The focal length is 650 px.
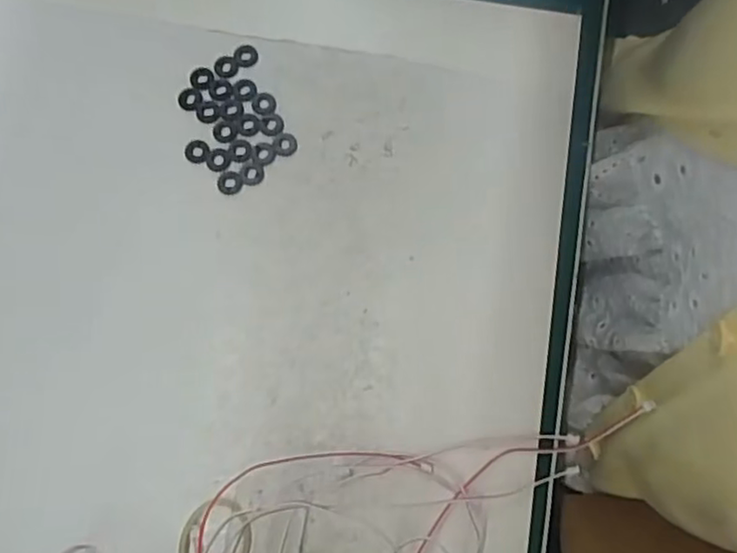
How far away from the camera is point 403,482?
258 mm

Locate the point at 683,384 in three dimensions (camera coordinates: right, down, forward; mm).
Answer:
(120, 41, 245)

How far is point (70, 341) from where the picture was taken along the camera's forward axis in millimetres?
273

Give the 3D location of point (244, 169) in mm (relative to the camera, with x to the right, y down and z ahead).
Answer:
(-54, -47, 285)

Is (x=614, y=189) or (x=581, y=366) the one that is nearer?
(x=614, y=189)

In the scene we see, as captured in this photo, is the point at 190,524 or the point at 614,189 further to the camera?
the point at 614,189

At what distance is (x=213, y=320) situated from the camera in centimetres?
27.3

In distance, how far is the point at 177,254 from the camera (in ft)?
0.91

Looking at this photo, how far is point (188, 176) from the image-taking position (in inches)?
11.22

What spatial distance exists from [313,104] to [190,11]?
74 millimetres

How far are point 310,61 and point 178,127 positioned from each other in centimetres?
6.6

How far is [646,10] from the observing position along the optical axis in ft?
1.57

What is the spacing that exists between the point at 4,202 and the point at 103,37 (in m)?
0.09

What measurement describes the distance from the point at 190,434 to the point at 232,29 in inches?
7.10

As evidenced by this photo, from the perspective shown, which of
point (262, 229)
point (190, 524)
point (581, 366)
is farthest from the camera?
point (581, 366)

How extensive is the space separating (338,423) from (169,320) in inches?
3.23

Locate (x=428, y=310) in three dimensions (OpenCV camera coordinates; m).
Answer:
(0.025, 0.014, 0.272)

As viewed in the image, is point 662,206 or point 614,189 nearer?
point 662,206

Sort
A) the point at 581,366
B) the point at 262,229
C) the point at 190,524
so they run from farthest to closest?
the point at 581,366 > the point at 262,229 > the point at 190,524

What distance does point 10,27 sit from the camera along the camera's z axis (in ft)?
0.99

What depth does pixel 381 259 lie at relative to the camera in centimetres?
27.6

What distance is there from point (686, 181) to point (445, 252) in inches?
3.89

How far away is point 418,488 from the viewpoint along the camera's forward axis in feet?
0.84
